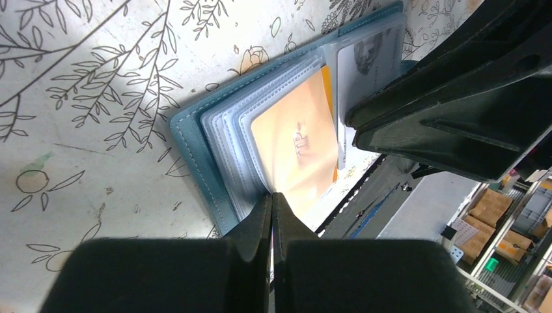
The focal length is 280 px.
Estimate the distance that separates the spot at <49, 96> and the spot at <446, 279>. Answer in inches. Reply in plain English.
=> The segment joining the spot at <49, 96> and the spot at <446, 279> has a length of 4.2 inches.
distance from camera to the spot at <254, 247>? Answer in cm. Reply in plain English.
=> Seen from the camera, the spot at <254, 247> lies at a depth of 7.6 centimeters.
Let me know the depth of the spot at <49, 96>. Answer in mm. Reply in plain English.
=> The estimated depth of the spot at <49, 96> from the camera is 83 millimeters.
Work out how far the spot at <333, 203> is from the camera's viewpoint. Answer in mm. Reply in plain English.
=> The spot at <333, 203> appears at a camera distance of 235 millimeters.
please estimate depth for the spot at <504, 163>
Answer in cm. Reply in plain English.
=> Looking through the camera, the spot at <504, 163> is about 14.3 centimeters away.
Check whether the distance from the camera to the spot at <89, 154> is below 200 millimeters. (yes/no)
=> yes
